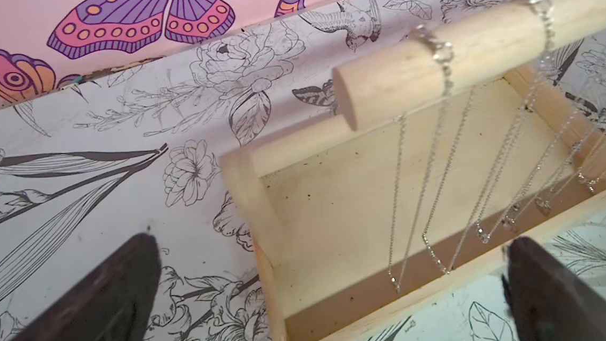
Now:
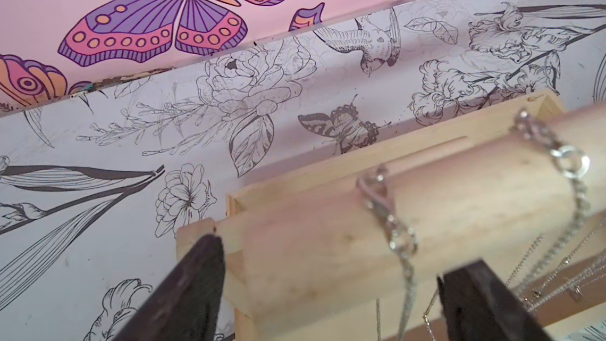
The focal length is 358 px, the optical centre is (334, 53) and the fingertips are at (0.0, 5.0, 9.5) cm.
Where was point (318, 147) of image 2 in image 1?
[313, 115]
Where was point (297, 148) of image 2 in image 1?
[294, 117]
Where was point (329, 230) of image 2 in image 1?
[395, 55]
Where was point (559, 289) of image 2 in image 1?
[530, 203]
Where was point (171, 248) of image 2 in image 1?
[183, 214]
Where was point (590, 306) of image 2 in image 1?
[555, 215]
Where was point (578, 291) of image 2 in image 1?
[547, 206]
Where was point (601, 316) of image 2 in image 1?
[565, 226]
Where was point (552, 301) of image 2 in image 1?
[525, 215]
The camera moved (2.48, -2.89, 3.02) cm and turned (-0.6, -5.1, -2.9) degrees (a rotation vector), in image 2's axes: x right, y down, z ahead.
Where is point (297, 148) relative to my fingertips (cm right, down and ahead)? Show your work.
Same point in image 1: (294, 117)
Lens distortion: small, but non-square pixels can throw off triangulation
Depth ≈ 35.2 cm
Right of the camera ≈ -3.6 cm
Down from the camera ≈ 8.7 cm
Offset = (right, down, depth) − fingertips = (-3.6, 8.7, 35.2) − (0.0, 5.0, 9.5) = (-3.6, 3.7, 25.7) cm
If I closed now, would that point be between the fingertips? no
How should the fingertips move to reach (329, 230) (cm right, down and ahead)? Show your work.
Same point in image 1: (395, 55)
Lens distortion: small
With the camera's turn undone = (395, 55) rotated by (0.6, 5.1, 2.9) degrees = (428, 55)
Disparity in y = 55 − 230 = -175 px
Pixels from centre = 55 − 53 = 2 px
Depth = (focal length × move down − pixels from centre × move ahead) / disparity = (358 × (-2.89) − 2 × 3.02) / (-175) = (-1034.62 − 6.04) / (-175) = -1040.66 / (-175) = 5.9 cm
Right of the camera ≈ -0.1 cm
Down from the camera ≈ 2.7 cm
Offset = (right, down, depth) − fingertips = (-0.1, 2.7, 5.9) − (0.0, 5.0, 9.5) = (-0.1, -2.3, -3.6) cm
If I closed now, would that point be between the fingertips? no
